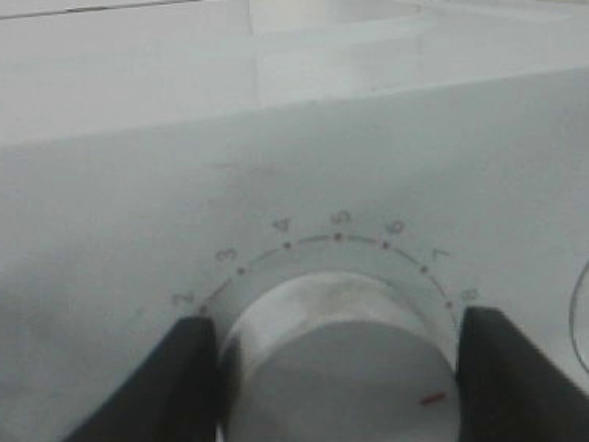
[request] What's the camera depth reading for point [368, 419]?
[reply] Roughly 11.6 cm from the viewpoint.
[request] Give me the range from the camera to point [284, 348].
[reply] 11.1 cm or so.
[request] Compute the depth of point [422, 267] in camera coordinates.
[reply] Depth: 12.7 cm.
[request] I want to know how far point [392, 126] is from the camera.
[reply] 12.1 cm or so.
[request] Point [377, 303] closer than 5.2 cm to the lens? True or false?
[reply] False.
